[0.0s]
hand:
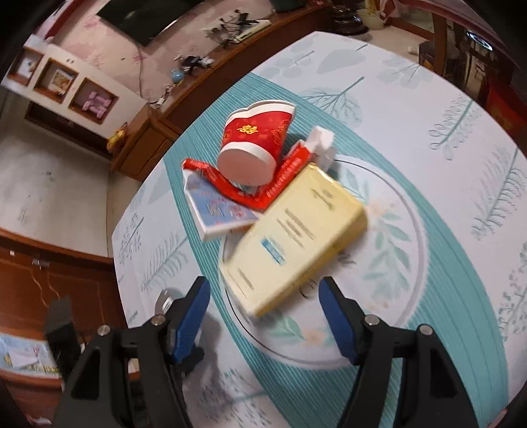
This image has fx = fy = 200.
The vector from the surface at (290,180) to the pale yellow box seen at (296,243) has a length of 5.6 centimeters.
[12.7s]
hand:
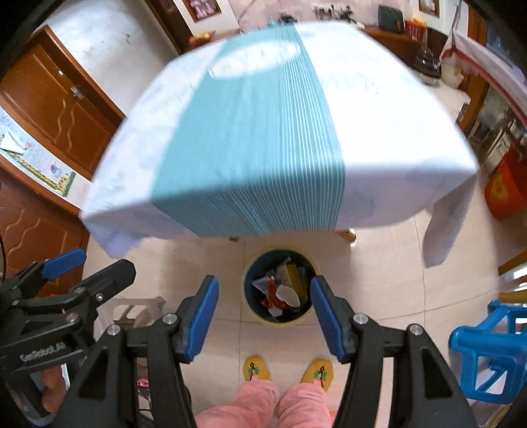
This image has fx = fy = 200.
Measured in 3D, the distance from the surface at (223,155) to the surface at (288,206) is 9.1 centimeters.
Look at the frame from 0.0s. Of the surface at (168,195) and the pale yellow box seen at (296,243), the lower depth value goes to the pale yellow box seen at (296,243).
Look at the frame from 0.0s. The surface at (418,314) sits 11.4 centimeters from the camera.
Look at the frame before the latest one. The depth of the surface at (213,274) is 21.2 centimeters.
